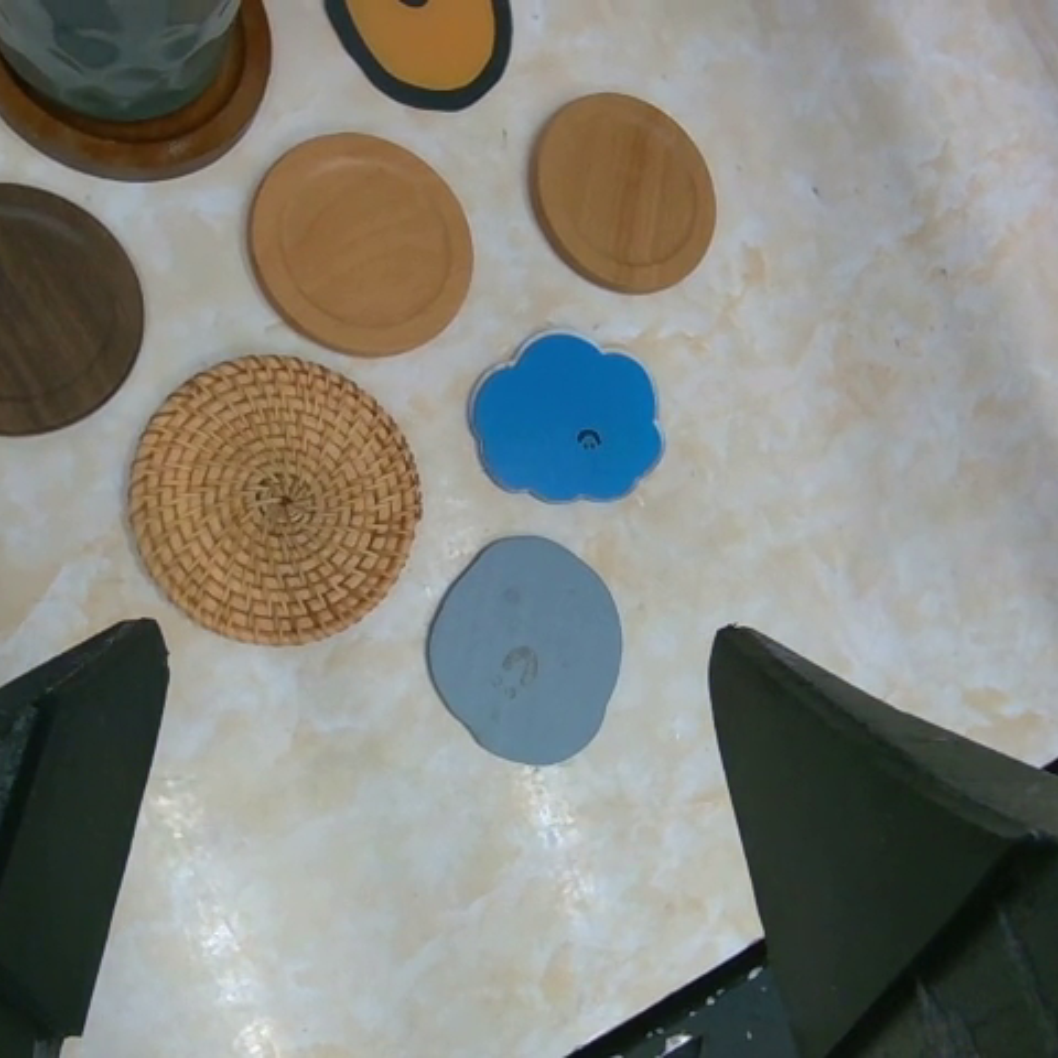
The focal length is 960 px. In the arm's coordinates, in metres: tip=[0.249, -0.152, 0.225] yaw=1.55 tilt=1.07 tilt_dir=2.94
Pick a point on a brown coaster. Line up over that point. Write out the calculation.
Brown coaster: pixel (3, 287)
Where the gripper would land: (248, 673)
Offset right in the image ≈ -0.091 m
Offset up in the image ≈ 0.131 m
Image right, in the arm's axes = (cos(yaw), sin(yaw)) = (cos(1.55), sin(1.55)) = (0.021, 1.000)
Image up, in the arm's axes = (-sin(yaw), cos(yaw)) = (-1.000, 0.021)
Move = offset right * image right + offset up * image up = -0.091 * (0.021, 1.000) + 0.131 * (-1.000, 0.021) = (-0.133, -0.088) m
Goal = tip + move = (0.249, -0.152) + (-0.133, -0.088) = (0.116, -0.240) m
Length of the move = sqrt((-0.133)^2 + (-0.088)^2) = 0.159 m
Lined up already (within 0.02 m)? 0.159 >= 0.02, so no
